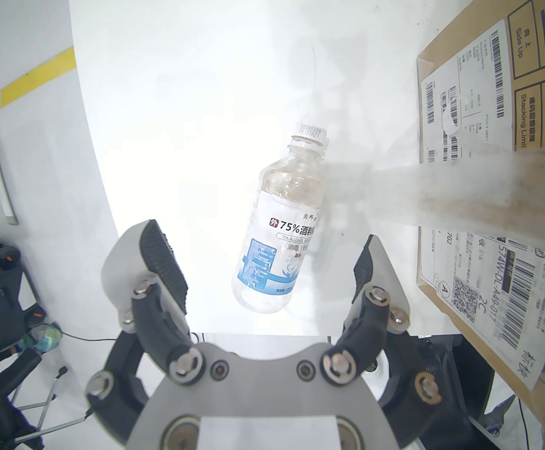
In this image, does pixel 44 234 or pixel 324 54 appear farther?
pixel 44 234

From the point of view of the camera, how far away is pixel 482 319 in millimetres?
124

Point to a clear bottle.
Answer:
(282,226)

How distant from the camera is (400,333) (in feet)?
0.277

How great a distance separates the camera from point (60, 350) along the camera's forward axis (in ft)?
4.506

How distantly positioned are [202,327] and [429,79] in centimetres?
38.6

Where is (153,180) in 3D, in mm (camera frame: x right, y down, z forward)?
(-139, -58, 249)

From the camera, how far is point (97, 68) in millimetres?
223

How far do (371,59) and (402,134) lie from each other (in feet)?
0.251

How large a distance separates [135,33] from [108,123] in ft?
0.346

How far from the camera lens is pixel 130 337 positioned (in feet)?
0.258

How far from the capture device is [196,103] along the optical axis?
0.217 metres

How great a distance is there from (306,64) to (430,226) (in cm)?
19.6

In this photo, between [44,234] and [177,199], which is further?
[44,234]

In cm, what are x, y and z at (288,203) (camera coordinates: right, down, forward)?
(1.9, -2.0, 16.7)

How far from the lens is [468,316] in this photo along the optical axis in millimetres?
139

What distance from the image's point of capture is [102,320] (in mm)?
1209

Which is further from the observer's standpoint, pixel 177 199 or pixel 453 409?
pixel 453 409
